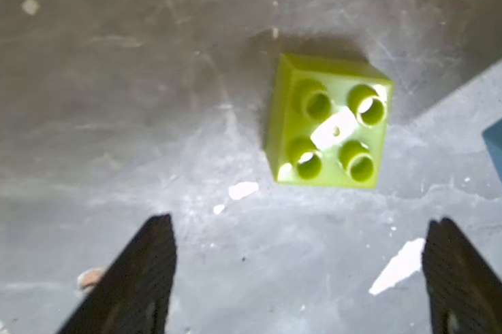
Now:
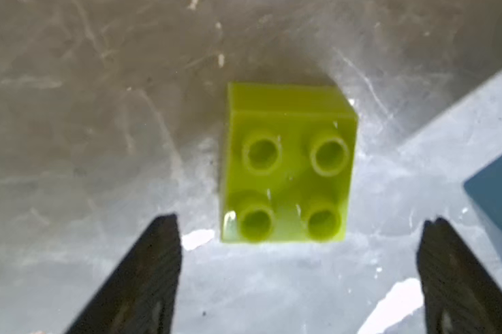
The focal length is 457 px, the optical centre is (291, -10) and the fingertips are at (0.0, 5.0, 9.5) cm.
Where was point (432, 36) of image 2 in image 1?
[447, 25]
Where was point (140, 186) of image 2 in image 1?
[199, 139]
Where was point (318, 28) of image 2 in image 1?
[356, 11]
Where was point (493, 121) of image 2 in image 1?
[494, 102]
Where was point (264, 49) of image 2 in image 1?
[311, 26]
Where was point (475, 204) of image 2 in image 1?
[492, 147]
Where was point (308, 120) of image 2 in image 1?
[354, 81]
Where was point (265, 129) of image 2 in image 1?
[321, 85]
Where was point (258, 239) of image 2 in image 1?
[308, 181]
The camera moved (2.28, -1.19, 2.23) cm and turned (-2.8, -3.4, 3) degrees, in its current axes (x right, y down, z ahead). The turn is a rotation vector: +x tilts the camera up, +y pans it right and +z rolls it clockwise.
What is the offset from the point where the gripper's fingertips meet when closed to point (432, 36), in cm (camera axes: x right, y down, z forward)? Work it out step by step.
In image 1: (447, 25)
Lens distortion: small
Without the rotation = (447, 25) rotated by (2.8, 3.4, -3) degrees = (479, -6)
Parallax in x = 479 - 432 = 47 px
Pixels from centre = 479 - 291 = 188 px
Depth = (focal length * move right - pixels from centre * move ahead) / parallax = (457 * 2.28 - 188 * 2.23) / 47 = (1041.96 - 419.24) / 47 = 622.72 / 47 = 13.2 cm
Right of the camera = (x - centre x) * depth / focal length = (432 - 291) * 13.2 / 457 = 4.1 cm
Down from the camera = (y - centre y) * depth / focal length = (36 - (-10)) * 13.2 / 457 = 1.3 cm
Offset = (right, down, depth) - fingertips = (4.1, 1.3, 13.2) - (0.0, 5.0, 9.5) = (4.1, -3.7, 3.7) cm
Would closing now pinch that exact spot? no
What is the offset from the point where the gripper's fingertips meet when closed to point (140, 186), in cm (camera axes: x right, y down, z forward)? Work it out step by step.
In image 1: (199, 139)
Lens distortion: small
Without the rotation = (199, 139) rotated by (2.8, 3.4, -3) degrees = (235, 117)
Parallax in x = 235 - 140 = 95 px
Pixels from centre = 235 - 291 = -56 px
Depth = (focal length * move right - pixels from centre * move ahead) / parallax = (457 * 2.28 - (-56) * 2.23) / 95 = (1041.96 - (-124.88)) / 95 = 1166.84 / 95 = 12.3 cm
Right of the camera ~ -4.0 cm
Down from the camera ~ 4.9 cm
Offset = (right, down, depth) - fingertips = (-4.0, 4.9, 12.3) - (0.0, 5.0, 9.5) = (-4.0, -0.1, 2.8) cm
Would closing now pinch that exact spot? no
